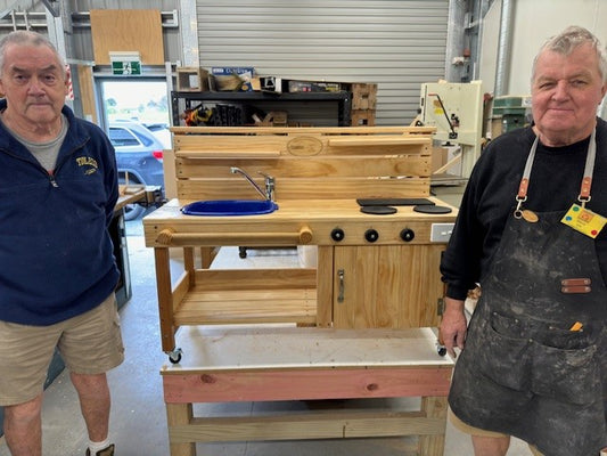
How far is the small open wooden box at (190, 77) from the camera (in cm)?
463.3
